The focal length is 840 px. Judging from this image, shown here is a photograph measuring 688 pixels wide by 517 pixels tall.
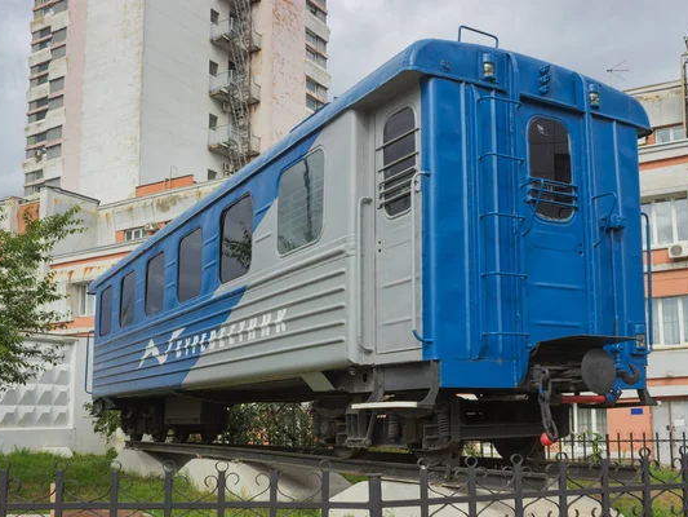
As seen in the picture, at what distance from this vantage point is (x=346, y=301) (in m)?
6.83

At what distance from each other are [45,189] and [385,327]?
29.9m

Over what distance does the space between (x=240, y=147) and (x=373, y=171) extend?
40.3 m

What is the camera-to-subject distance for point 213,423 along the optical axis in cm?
1313

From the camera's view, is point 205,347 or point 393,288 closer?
point 393,288

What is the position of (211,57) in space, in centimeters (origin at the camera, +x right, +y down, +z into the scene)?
(-740, -1118, 4705)

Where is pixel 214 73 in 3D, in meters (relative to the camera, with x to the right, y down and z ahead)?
(-7.24, -10.39, 47.39)

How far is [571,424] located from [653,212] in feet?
43.3

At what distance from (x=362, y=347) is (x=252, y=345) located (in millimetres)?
1896

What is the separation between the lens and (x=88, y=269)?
103 ft

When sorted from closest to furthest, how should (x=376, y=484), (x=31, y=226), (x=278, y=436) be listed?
(x=376, y=484), (x=31, y=226), (x=278, y=436)

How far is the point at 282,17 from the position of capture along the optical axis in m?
48.9

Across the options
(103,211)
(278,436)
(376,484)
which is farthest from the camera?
(103,211)

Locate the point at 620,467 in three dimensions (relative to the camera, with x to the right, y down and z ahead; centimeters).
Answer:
(220, 166, 670)

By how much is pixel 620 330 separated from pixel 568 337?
3.56 ft

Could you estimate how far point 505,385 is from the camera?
21.0 ft

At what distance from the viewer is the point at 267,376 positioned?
820 centimetres

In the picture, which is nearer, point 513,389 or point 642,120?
point 513,389

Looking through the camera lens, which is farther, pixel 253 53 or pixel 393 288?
pixel 253 53

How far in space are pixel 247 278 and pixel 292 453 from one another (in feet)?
7.49

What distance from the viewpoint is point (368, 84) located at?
7061 millimetres

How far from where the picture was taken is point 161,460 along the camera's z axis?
43.8ft

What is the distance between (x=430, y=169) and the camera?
21.5 feet
